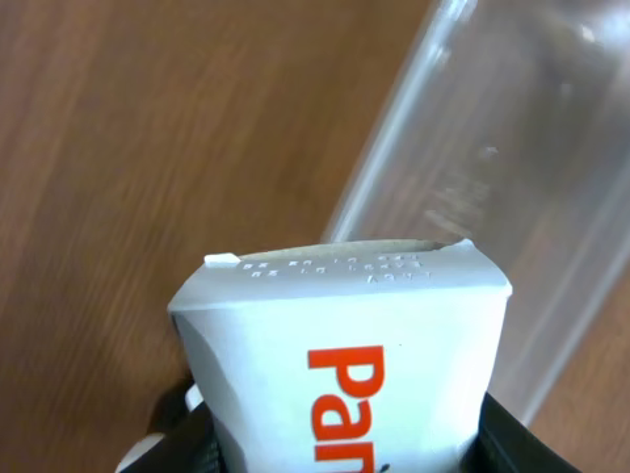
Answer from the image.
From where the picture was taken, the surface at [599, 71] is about 27.1 cm away.
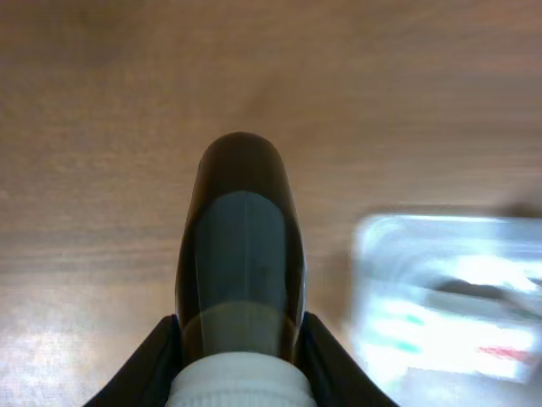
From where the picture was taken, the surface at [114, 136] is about 24.2 cm away.
